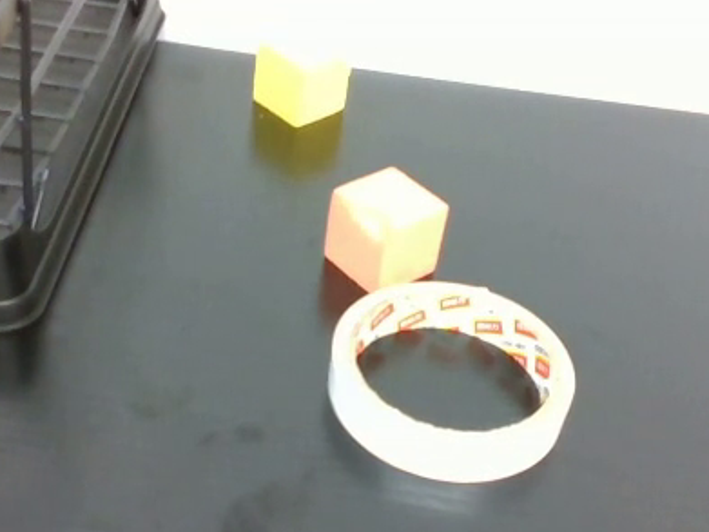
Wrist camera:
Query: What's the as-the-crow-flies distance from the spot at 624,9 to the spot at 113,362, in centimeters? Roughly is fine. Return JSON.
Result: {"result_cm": 40}
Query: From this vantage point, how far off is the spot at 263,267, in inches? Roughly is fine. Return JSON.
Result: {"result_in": 19}
